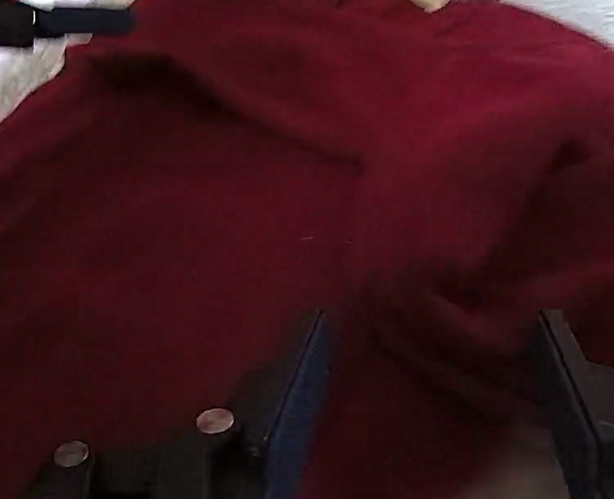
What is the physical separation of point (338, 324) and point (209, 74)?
0.553 feet

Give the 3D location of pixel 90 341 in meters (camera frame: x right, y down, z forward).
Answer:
(-0.086, 0.037, 0.184)

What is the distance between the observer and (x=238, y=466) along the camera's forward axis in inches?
3.07

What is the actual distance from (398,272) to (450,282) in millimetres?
17

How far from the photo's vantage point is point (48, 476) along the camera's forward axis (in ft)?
0.232

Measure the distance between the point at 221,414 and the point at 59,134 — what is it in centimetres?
25.2

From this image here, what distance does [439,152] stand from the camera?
176 mm

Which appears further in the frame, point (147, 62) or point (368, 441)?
point (147, 62)

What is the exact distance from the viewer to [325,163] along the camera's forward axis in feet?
0.734

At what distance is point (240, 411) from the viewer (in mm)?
87

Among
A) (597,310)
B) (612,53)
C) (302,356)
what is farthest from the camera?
(612,53)

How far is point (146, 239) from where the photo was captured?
0.692 feet

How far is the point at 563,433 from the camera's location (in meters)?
0.081

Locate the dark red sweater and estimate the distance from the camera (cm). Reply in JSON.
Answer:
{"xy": [255, 204], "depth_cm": 21.3}

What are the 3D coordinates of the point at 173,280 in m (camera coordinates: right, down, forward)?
(-0.053, 0.013, 0.195)

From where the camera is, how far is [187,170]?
234 millimetres

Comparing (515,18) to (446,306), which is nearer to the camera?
(446,306)

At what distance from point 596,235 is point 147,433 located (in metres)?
0.162
